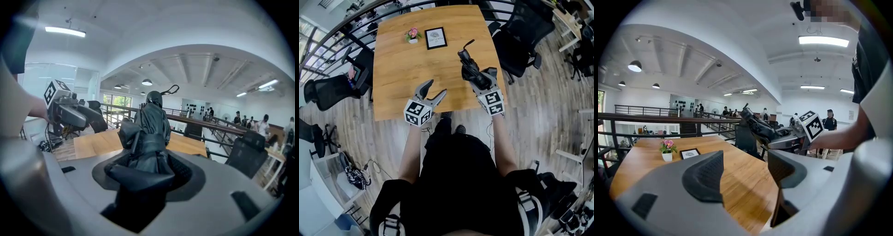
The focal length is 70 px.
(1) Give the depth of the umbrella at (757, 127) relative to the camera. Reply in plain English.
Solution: The depth at the umbrella at (757, 127) is 0.22 m.
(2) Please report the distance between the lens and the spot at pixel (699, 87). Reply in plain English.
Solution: The distance between the lens and the spot at pixel (699, 87) is 4.80 m.
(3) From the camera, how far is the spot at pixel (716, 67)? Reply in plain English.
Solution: The picture puts the spot at pixel (716, 67) at a depth of 3.01 m.
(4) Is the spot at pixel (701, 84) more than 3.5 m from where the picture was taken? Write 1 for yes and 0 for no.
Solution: 1
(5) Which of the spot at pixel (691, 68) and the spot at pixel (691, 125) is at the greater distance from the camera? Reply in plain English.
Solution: Of the spot at pixel (691, 68) and the spot at pixel (691, 125), the more distant from the viewpoint is the spot at pixel (691, 125).
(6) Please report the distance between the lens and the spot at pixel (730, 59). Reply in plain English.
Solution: From where the picture was taken, the spot at pixel (730, 59) is about 1.07 m away.
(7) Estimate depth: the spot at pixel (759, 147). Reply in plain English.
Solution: From where the picture was taken, the spot at pixel (759, 147) is about 2.38 m away.
